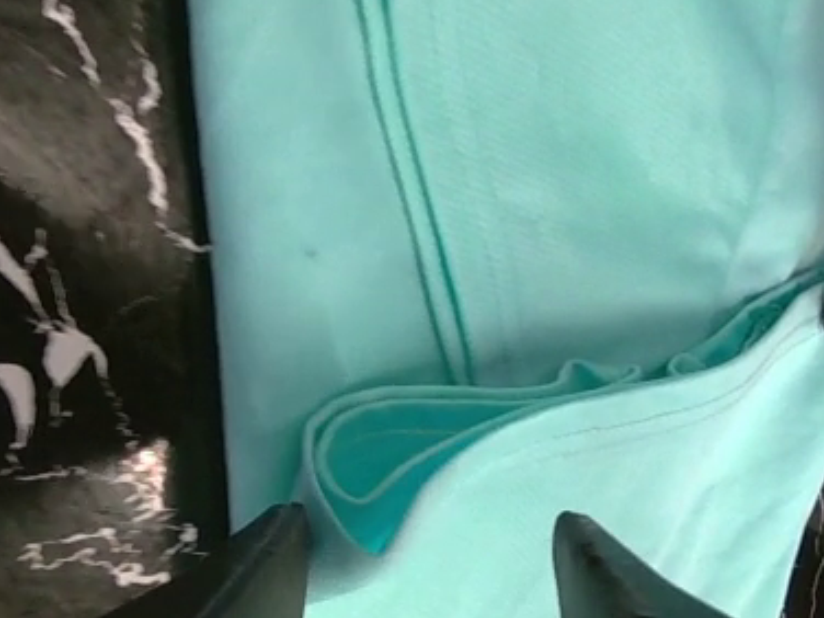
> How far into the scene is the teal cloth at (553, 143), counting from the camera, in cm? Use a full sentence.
In this image, the depth of the teal cloth is roughly 17.8cm.
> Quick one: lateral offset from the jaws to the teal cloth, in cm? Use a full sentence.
The sideways correction needed to align the end effector with the teal cloth is 2.5cm right.
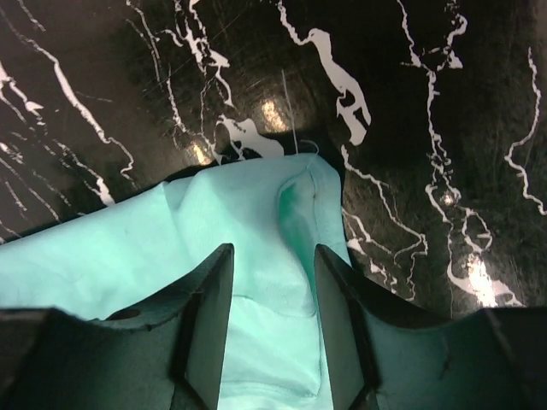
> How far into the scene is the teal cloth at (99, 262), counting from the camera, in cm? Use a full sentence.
In this image, the depth of the teal cloth is roughly 27.5cm.
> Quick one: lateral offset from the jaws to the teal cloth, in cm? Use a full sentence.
The sideways correction needed to align the end effector with the teal cloth is 14.5cm left.
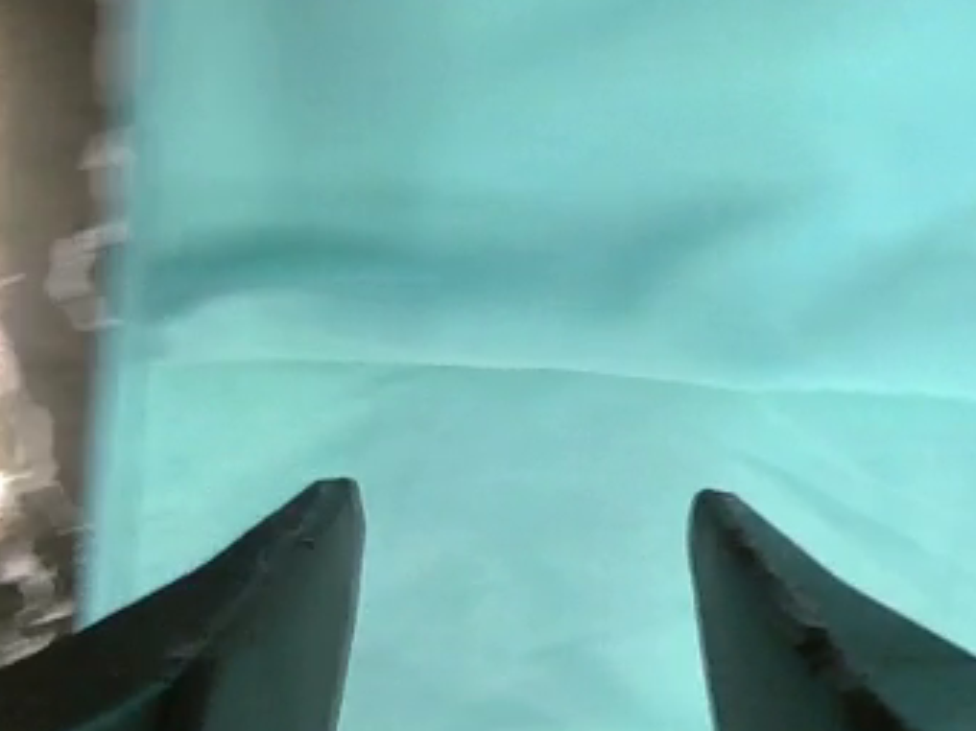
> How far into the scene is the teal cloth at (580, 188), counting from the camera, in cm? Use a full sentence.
In this image, the depth of the teal cloth is roughly 24.5cm.
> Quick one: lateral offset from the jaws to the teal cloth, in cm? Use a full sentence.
The sideways correction needed to align the end effector with the teal cloth is 1.1cm right.
